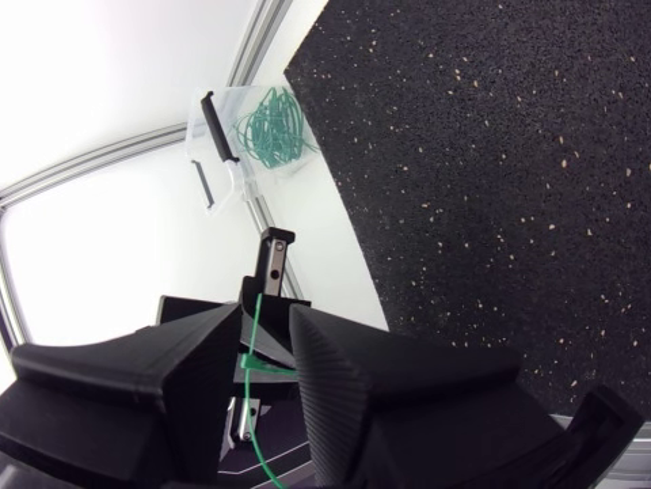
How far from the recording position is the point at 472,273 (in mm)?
332

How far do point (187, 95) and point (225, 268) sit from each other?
450 mm

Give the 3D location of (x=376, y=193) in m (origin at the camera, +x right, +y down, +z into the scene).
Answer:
(0.072, -0.069, 0.422)

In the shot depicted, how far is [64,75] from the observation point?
1.037 ft

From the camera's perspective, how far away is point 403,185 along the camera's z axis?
0.376m

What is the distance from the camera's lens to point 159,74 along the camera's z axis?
0.479 m

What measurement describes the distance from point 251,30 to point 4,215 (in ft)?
2.583

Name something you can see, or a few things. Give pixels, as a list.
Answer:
- cable tie (252,344)
- transparent bin (265,125)

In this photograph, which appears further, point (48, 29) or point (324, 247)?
point (324, 247)

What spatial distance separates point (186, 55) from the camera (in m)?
0.468

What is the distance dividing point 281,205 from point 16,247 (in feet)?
2.381

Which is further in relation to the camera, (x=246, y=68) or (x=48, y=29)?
(x=246, y=68)

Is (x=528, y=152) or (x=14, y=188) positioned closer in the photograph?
(x=528, y=152)

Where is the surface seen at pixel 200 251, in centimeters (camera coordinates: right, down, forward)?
(-32.0, 2.1, 74.7)

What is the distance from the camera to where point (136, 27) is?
0.327m

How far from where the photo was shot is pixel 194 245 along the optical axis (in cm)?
74.1

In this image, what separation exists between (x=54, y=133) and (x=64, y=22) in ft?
1.046

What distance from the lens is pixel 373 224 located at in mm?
453
